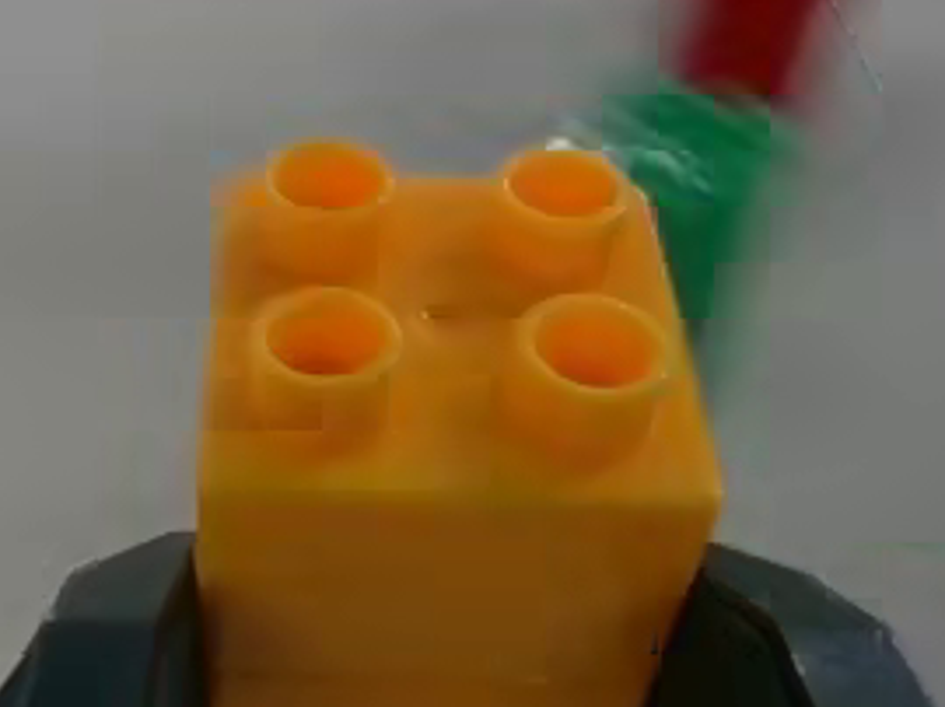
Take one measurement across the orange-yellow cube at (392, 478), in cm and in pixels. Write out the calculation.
Actual size: about 3.2 cm
Edges: (199, 473), (720, 488)
Size in the image = sqrt((720 - 199)^2 + (488 - 473)^2) = 521 px
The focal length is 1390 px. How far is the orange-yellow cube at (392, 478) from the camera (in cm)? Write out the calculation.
Distance = focal length * actual size / size in the image = 1390 * 3.2 / 521 = 8.5 cm
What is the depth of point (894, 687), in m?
0.07
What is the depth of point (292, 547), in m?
0.09
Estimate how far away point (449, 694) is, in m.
0.10
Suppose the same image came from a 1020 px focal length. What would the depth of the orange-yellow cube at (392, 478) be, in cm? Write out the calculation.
Distance = focal length * actual size / size in the image = 1020 * 3.2 / 521 = 6.3 cm
